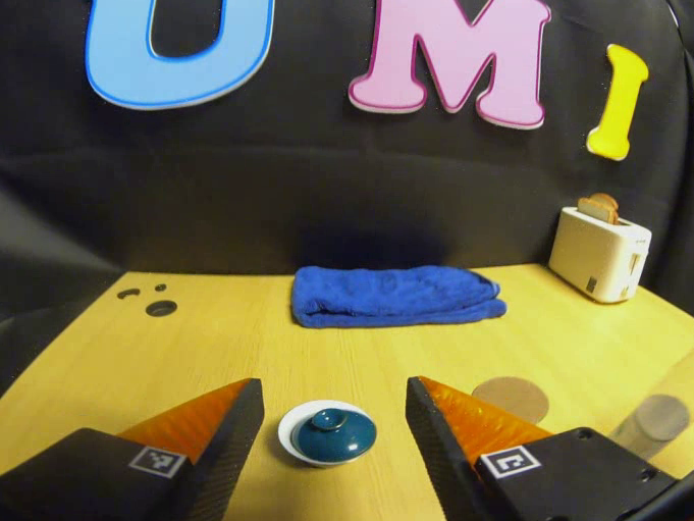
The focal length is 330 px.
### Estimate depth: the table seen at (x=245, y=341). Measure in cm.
The distance from the camera to the table seen at (x=245, y=341) comes out to 41.8 centimeters.

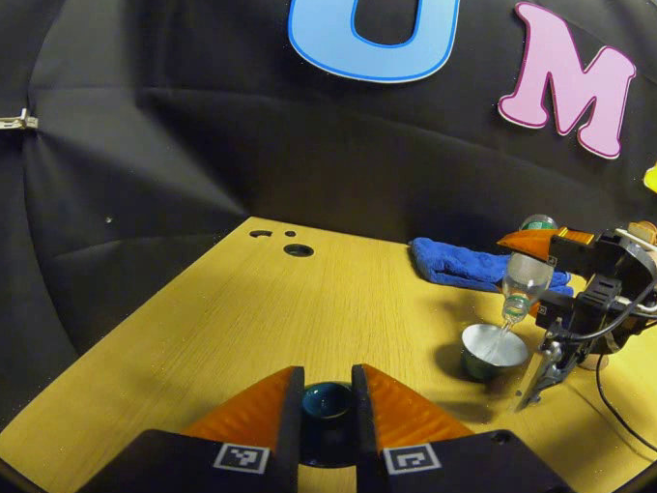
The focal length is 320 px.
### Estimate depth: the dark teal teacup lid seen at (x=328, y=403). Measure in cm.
The distance from the camera to the dark teal teacup lid seen at (x=328, y=403) comes out to 11.1 centimeters.

